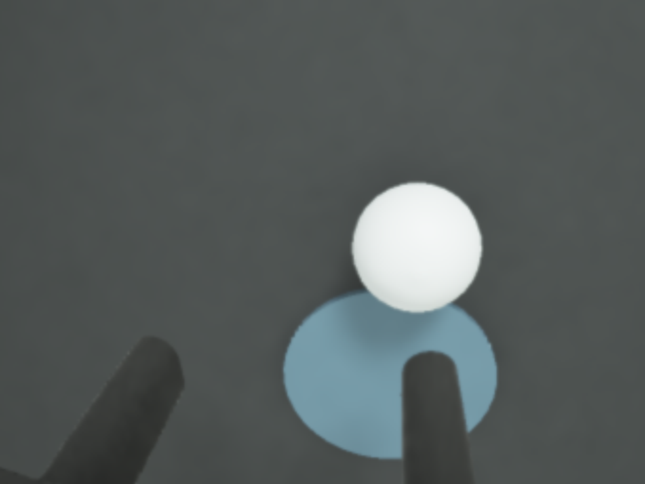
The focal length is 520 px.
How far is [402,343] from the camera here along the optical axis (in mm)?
206

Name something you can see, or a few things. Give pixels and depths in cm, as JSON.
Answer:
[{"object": "coaster", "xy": [366, 364], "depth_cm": 21.3}, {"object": "ball", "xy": [417, 246], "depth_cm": 15.0}]

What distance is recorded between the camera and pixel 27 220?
21.8 cm

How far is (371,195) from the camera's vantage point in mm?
188

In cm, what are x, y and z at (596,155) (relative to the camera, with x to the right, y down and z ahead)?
(10.0, -3.2, 16.9)

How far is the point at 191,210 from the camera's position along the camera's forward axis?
0.663 ft

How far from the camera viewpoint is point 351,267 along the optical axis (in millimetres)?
201

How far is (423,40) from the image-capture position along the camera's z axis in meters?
0.165

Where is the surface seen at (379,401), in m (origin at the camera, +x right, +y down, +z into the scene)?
(0.024, 0.070, 0.219)

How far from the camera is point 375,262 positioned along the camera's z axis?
0.513 feet

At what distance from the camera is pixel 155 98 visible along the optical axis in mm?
187
